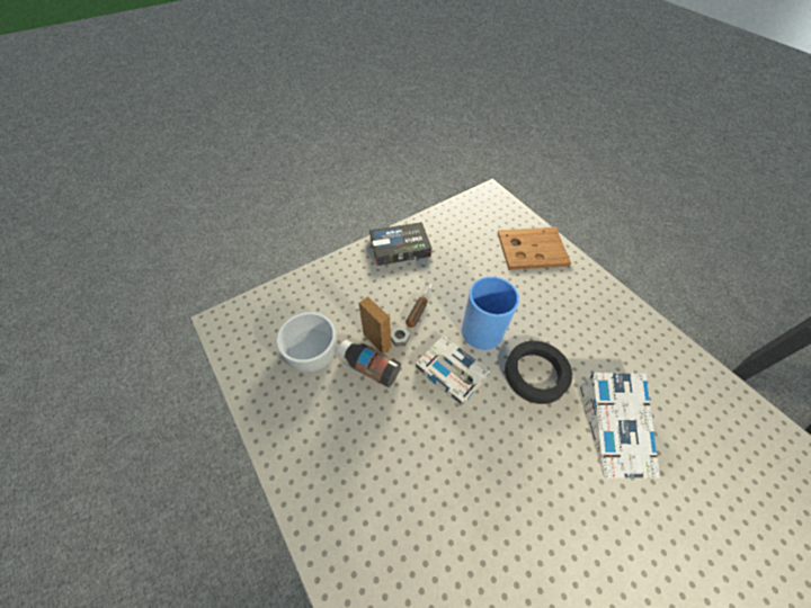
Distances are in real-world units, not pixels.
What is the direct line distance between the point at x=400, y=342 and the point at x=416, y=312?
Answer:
0.070 metres
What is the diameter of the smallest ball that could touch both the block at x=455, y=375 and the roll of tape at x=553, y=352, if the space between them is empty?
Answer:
0.031 metres
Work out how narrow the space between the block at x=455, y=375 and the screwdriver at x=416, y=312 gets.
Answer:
0.055 metres
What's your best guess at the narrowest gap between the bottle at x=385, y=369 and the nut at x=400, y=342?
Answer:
0.036 metres
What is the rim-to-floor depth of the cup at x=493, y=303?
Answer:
0.114 metres
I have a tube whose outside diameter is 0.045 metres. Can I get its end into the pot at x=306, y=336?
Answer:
Yes
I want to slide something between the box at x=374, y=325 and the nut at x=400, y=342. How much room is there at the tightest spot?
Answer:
0.008 metres
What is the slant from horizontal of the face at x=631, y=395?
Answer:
21°
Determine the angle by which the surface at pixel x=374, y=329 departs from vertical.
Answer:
0°
